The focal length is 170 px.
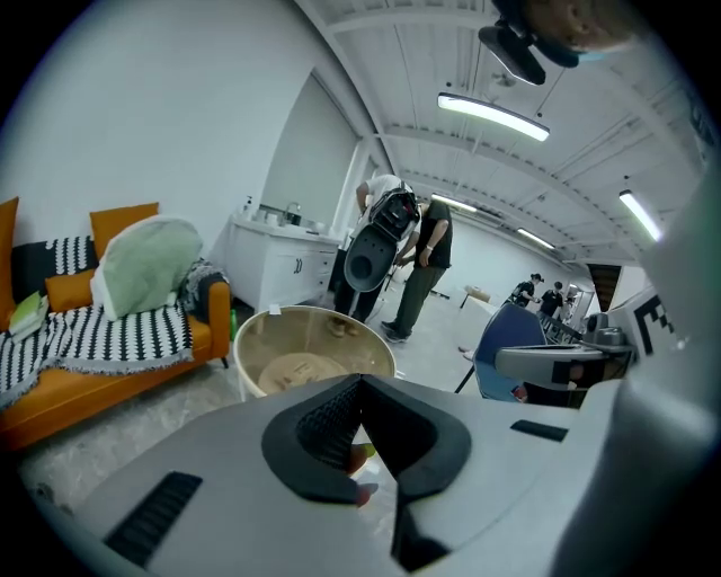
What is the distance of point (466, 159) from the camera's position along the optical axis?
2.299m

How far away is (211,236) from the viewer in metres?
0.949

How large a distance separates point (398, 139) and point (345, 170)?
1123mm

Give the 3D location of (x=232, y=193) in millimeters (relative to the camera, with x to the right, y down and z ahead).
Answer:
(-919, -710, 962)

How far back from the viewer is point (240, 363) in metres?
0.402

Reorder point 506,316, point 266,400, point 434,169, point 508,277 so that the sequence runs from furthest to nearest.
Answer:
point 508,277 > point 434,169 > point 506,316 > point 266,400

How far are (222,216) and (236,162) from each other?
403mm

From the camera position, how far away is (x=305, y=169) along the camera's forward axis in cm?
167.3

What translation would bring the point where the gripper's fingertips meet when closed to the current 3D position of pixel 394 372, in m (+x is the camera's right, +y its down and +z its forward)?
(0.121, 0.242, 0.457)

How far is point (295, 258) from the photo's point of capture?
49.58 inches

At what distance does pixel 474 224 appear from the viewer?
4260 mm

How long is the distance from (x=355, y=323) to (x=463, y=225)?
5.125 meters

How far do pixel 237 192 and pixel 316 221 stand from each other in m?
1.360

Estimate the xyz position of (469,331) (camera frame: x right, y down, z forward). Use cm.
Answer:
(159.7, 60.1, 216.4)

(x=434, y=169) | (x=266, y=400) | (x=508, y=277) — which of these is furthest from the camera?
(x=508, y=277)

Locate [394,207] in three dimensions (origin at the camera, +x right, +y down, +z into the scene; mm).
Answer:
(258, -596, 1133)

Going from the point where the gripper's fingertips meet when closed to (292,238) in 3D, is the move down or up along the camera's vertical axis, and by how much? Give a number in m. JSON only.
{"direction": "up", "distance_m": 0.425}

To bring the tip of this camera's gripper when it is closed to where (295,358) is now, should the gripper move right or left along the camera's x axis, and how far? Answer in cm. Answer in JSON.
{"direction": "left", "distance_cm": 33.0}

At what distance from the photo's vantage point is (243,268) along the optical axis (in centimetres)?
107.7

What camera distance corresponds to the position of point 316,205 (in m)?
2.139

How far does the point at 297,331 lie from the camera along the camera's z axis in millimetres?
862

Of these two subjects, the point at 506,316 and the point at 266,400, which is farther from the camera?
the point at 506,316

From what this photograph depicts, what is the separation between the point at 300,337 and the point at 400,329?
1.115m

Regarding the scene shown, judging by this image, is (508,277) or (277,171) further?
(508,277)

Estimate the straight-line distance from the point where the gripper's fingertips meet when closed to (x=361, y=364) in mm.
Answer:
756

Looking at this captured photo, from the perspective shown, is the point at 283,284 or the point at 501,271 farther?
the point at 501,271

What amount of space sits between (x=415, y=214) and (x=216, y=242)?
1482 millimetres
